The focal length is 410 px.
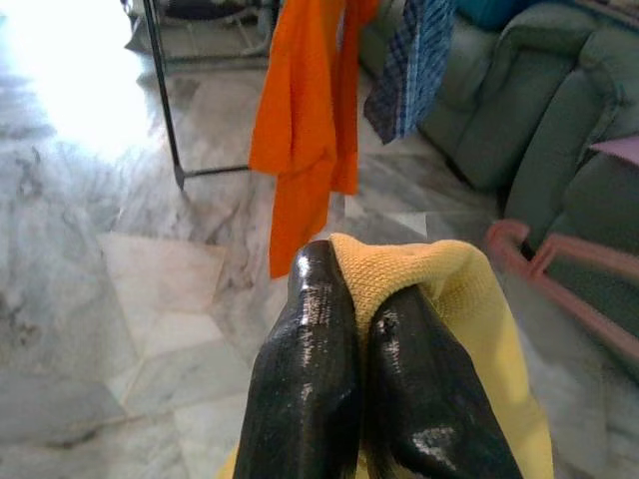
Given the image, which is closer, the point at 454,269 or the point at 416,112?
the point at 454,269

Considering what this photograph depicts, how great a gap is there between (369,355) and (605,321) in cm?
110.8

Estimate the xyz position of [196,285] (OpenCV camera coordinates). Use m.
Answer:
(-0.304, 0.111, 0.974)

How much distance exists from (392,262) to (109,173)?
1316 millimetres

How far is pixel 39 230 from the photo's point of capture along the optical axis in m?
1.029

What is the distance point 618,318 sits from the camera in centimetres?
90.6

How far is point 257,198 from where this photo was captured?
1207mm

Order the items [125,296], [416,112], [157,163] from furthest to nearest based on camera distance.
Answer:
1. [157,163]
2. [125,296]
3. [416,112]

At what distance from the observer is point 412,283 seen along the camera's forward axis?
73 millimetres

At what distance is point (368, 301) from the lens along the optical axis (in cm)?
6.9

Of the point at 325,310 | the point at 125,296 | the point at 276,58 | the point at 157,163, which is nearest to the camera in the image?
the point at 325,310

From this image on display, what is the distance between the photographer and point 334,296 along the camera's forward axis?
69 millimetres

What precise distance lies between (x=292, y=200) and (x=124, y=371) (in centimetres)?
50.1

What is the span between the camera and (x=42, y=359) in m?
0.824

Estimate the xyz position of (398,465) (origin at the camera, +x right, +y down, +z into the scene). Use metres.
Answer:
(0.010, 0.031, 0.055)

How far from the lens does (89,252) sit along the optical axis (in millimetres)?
1001

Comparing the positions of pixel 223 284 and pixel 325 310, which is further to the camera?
pixel 223 284

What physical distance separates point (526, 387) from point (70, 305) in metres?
1.008

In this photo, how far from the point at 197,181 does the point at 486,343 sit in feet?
3.990

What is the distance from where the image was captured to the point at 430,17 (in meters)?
0.631

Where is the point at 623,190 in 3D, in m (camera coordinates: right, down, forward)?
(0.607, -0.100, 0.817)

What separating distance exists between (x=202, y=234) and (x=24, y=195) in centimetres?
50.3

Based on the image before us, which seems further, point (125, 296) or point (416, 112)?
point (125, 296)
